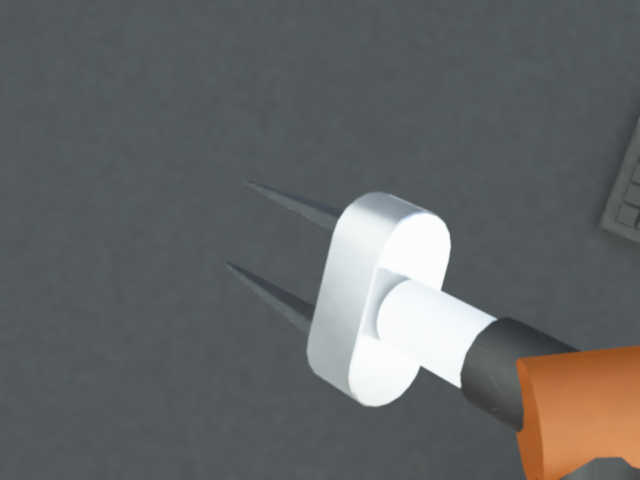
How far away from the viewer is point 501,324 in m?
0.56

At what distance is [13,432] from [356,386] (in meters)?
0.45

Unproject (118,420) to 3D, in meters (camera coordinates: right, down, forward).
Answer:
(-0.174, 0.156, 0.962)

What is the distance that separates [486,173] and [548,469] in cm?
52.1

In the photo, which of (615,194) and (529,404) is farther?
(615,194)

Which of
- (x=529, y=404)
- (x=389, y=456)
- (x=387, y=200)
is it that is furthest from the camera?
(x=389, y=456)

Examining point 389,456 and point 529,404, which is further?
point 389,456

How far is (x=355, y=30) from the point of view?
1010mm

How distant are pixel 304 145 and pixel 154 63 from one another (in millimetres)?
155

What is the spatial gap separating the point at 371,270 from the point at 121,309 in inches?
16.51

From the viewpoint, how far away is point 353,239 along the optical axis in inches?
24.53

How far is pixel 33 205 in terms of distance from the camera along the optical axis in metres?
0.99

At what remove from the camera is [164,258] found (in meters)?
0.98

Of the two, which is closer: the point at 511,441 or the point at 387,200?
the point at 387,200

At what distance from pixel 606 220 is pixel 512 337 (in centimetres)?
45.1

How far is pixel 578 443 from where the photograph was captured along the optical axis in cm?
49.5

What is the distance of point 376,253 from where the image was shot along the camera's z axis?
23.94 inches

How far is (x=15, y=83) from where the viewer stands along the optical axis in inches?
39.47

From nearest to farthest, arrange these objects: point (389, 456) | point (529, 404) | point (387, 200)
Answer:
point (529, 404) → point (387, 200) → point (389, 456)

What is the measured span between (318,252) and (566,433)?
505 millimetres

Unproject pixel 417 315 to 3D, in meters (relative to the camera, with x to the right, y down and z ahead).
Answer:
(0.052, 0.040, 0.596)

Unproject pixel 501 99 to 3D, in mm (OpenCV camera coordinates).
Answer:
(163, -126, 1001)

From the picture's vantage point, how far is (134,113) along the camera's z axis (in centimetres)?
99.9
